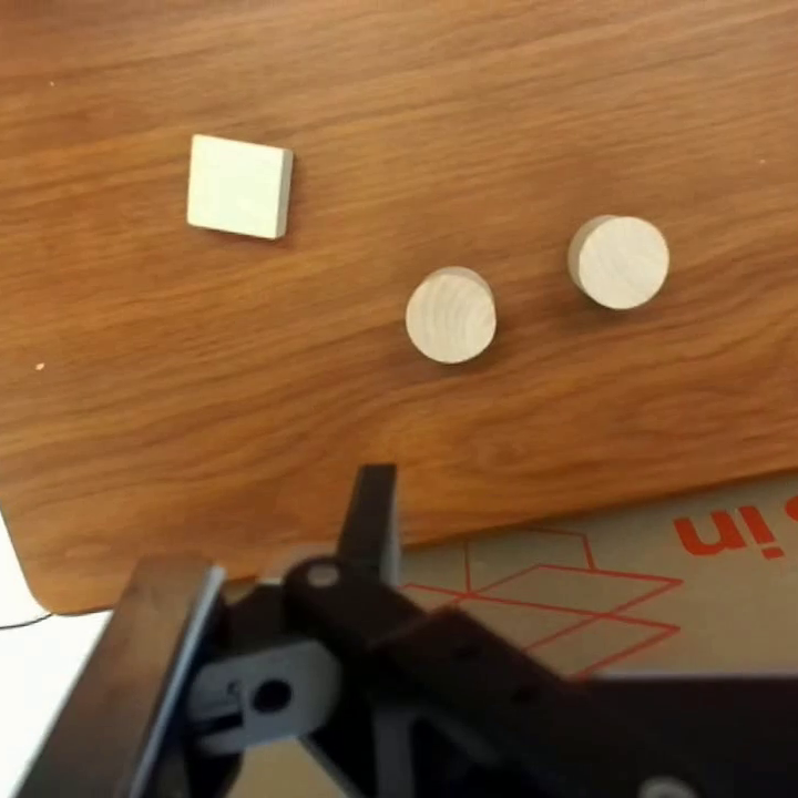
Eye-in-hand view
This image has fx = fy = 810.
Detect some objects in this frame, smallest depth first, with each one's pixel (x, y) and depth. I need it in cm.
1. wooden cylinder: [620, 263]; 25.2 cm
2. wooden cylinder: [451, 317]; 26.4 cm
3. square wooden block: [239, 187]; 26.7 cm

